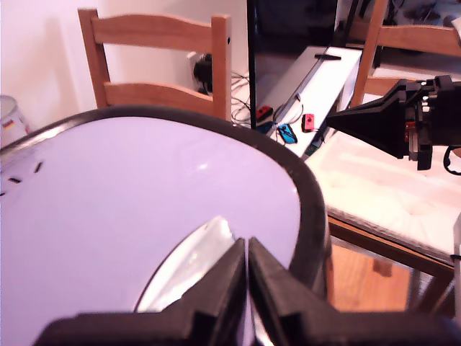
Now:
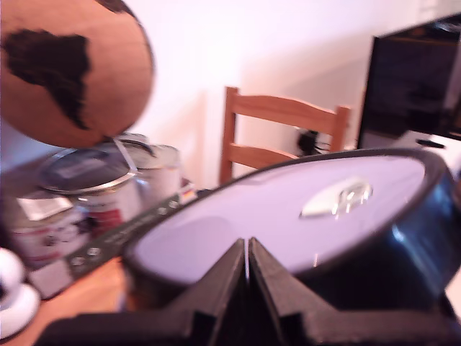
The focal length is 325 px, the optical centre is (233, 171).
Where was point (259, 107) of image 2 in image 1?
[125, 30]
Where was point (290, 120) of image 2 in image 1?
[164, 42]
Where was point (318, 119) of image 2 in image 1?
[195, 36]
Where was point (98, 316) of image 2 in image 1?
on the gripper
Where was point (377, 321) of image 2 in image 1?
on the gripper
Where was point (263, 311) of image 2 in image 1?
on the gripper
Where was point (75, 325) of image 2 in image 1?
on the gripper
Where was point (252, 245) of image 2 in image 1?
on the gripper
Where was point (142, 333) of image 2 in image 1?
on the gripper
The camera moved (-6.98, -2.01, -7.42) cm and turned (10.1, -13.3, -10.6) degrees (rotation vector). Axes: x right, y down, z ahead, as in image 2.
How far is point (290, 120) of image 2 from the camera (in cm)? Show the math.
Match in image 1: (164, 42)
Lens distortion: small
Corrected for the turn = (164, 42) rotated by (-10.1, 13.3, 10.6) degrees = (260, 103)
Shift in x = 260 − 290 = -30 px
Pixels from centre = 260 − 233 = 27 px
Depth = (focal length × move right − pixels from centre × move ahead) / shift = (325 × (-6.98) − 27 × (-7.42)) / (-30) = (-2268.5 − (-200.34)) / (-30) = -2068.16 / (-30) = 68.9 cm
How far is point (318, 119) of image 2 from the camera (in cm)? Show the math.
Match in image 1: (195, 36)
Lens distortion: small
Corrected for the turn = (195, 36) rotated by (-10.1, 13.3, 10.6) degrees = (290, 101)
Shift in x = 290 − 318 = -28 px
Pixels from centre = 290 − 233 = 57 px
Depth = (focal length × move right − pixels from centre × move ahead) / shift = (325 × (-6.98) − 57 × (-7.42)) / (-28) = (-2268.5 − (-422.94)) / (-28) = -1845.56 / (-28) = 65.9 cm
